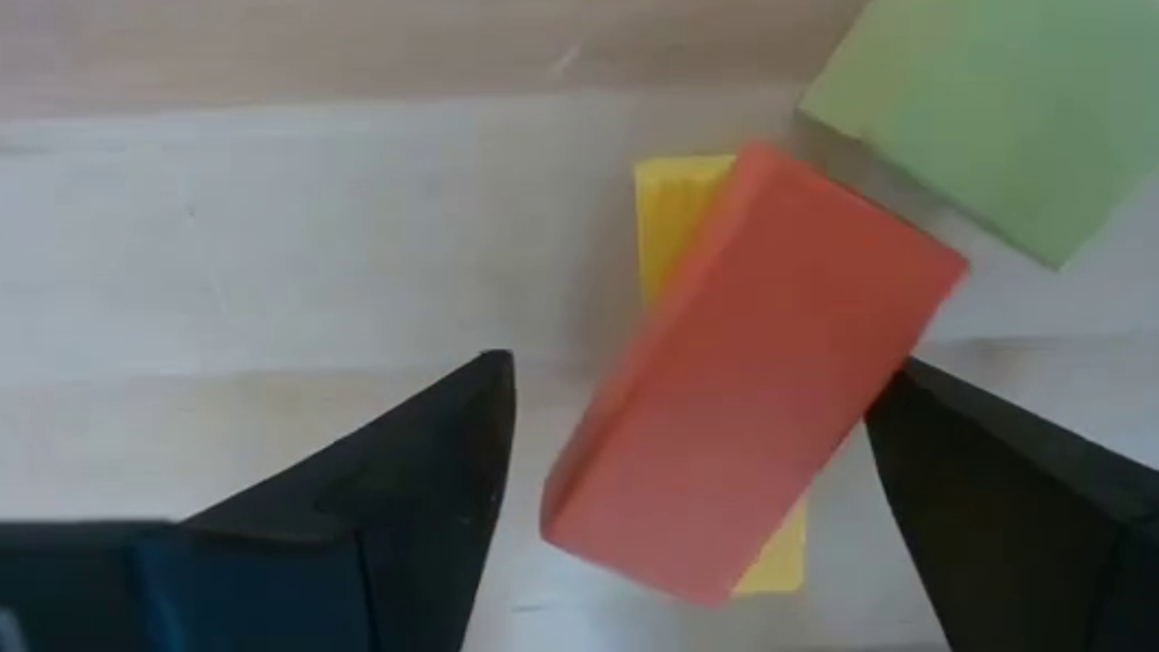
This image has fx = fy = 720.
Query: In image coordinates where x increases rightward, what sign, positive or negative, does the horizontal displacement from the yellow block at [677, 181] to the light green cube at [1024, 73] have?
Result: positive
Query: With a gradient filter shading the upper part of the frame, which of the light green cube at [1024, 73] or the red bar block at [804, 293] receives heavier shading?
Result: the light green cube
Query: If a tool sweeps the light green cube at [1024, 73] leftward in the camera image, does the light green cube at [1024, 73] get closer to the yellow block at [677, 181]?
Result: yes
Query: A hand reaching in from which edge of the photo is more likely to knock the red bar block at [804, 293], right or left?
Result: right
